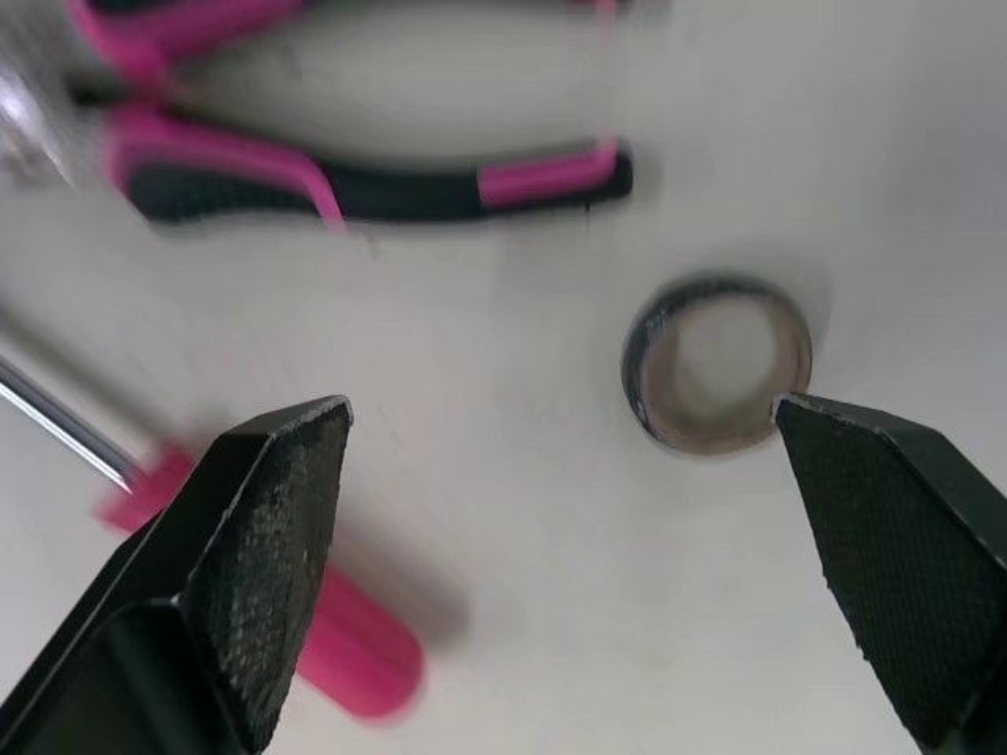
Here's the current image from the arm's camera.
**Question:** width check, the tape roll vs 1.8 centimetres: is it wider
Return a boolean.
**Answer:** true

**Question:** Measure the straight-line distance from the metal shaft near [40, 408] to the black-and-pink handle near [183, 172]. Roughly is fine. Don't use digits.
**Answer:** six centimetres

